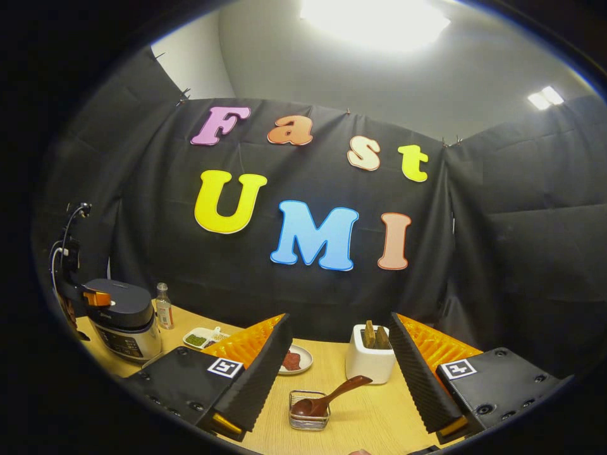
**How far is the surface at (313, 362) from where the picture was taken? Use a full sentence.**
The camera is separated from the surface at (313, 362) by 0.526 metres.

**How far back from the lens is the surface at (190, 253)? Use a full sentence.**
The surface at (190, 253) has a depth from the camera of 0.843 metres.

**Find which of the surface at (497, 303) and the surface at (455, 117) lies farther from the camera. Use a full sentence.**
In this photo, of the surface at (497, 303) and the surface at (455, 117), the more distant one is the surface at (455, 117).

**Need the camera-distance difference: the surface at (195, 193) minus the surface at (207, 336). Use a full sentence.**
Compared with the surface at (207, 336), the surface at (195, 193) is farther from the lens by 0.289 metres.

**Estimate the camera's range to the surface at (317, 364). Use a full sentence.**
The surface at (317, 364) is at a depth of 0.514 metres.

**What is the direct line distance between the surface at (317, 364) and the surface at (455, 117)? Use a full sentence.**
The real-world distance between the surface at (317, 364) and the surface at (455, 117) is approximately 2.712 metres.

